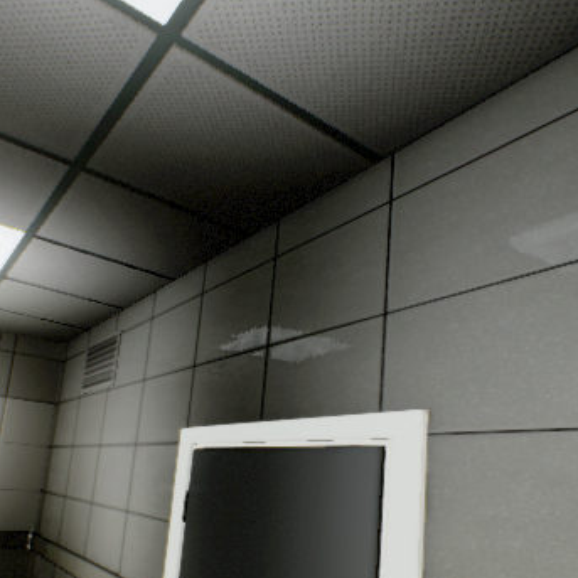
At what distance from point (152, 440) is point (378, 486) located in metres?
2.20

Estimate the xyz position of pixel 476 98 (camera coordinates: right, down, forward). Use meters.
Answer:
(0.66, -0.64, 2.07)

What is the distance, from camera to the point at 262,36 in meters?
1.89

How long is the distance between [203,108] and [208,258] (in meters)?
1.44

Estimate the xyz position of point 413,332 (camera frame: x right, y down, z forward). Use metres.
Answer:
(0.46, 0.18, 2.02)

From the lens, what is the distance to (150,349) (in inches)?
160

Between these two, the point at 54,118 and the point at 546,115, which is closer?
the point at 546,115

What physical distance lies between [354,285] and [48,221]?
1938mm

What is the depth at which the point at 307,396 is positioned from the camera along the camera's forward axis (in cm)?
241

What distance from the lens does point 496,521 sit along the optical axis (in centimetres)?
152

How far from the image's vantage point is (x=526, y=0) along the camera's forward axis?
1705 millimetres

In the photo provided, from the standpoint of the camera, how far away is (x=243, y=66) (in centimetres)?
202

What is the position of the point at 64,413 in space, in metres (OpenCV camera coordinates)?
(-2.39, 1.35, 5.57)

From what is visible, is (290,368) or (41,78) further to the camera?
(290,368)

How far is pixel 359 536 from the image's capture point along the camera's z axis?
1861 millimetres

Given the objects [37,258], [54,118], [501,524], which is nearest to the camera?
[501,524]

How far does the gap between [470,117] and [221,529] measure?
2.15 m

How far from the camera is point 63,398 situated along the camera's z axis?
5.77 meters

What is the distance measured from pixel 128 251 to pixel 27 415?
334 cm

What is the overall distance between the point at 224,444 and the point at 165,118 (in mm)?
1593

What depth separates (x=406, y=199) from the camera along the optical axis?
89.3 inches

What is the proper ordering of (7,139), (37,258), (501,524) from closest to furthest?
(501,524)
(7,139)
(37,258)

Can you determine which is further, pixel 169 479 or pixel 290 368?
pixel 169 479
